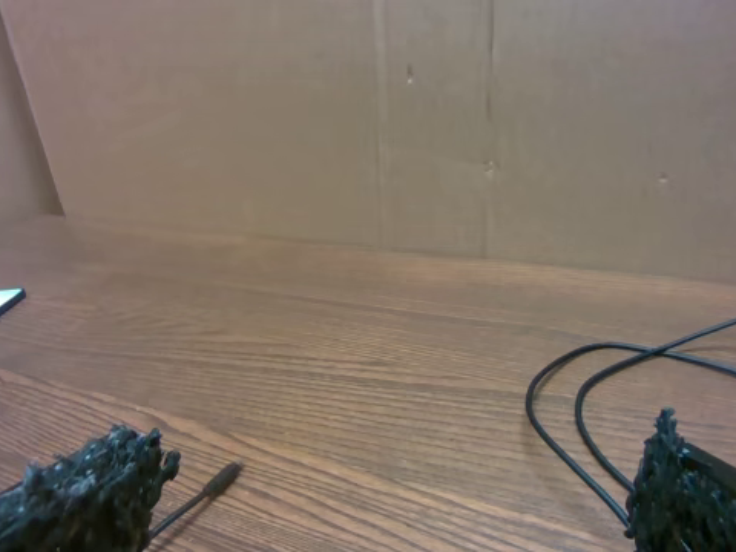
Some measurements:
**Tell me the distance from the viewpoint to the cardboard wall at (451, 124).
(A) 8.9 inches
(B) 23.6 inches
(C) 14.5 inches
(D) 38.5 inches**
(B) 23.6 inches

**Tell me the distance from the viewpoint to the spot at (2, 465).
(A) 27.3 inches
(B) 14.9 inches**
(B) 14.9 inches

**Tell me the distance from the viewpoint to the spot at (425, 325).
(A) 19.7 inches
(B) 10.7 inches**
(A) 19.7 inches

